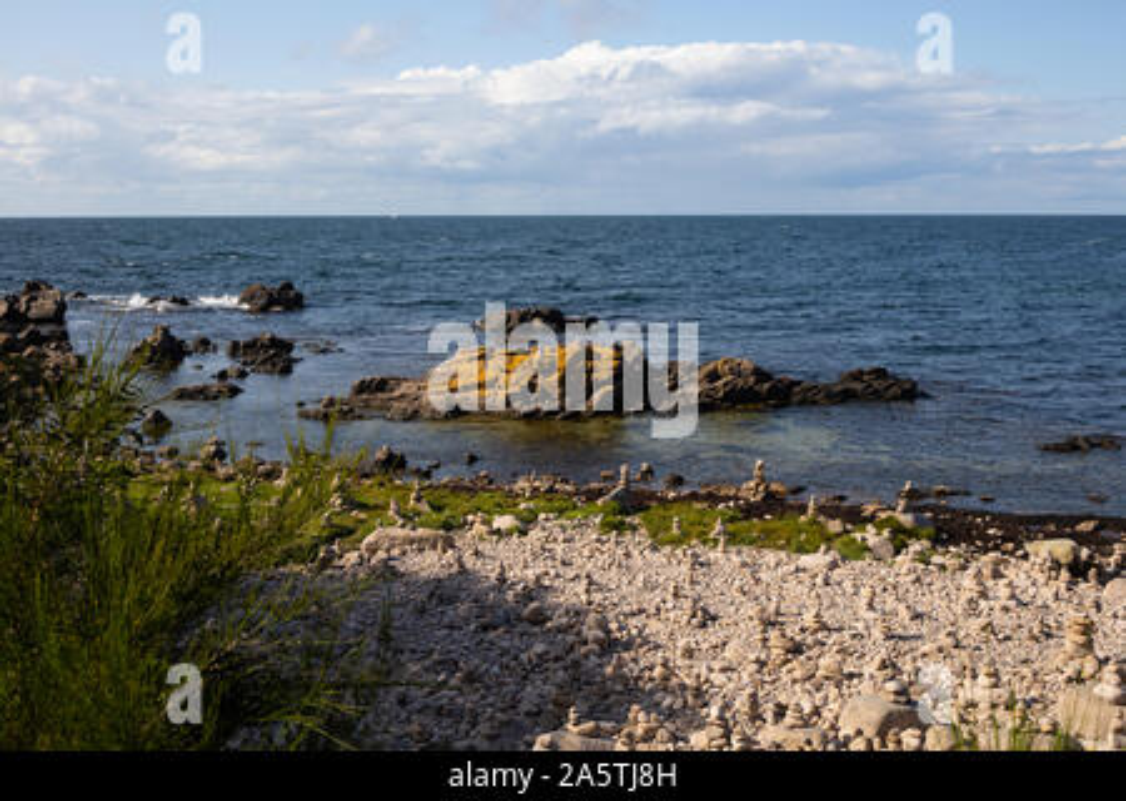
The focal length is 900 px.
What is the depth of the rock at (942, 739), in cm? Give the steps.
Edge pixels: (923, 739), (957, 739)
True span: about 31.4 cm
Span in the image = 957 - 923 = 34 px
Distance from the camera = focal length * true span / span in the image = 900 * 31.4 / 34 = 831.2 cm
